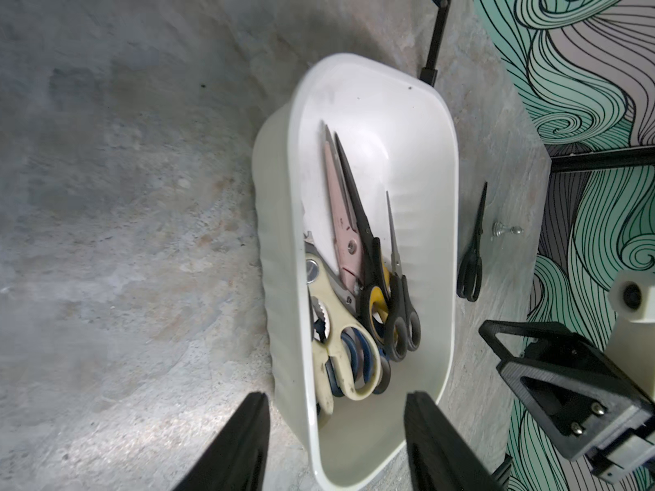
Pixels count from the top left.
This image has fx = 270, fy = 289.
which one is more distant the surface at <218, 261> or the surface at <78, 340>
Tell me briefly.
The surface at <218, 261> sits farther back.
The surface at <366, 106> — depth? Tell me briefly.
It's roughly 0.202 m from the lens.
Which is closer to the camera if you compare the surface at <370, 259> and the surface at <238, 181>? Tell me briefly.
The surface at <238, 181> is nearer.
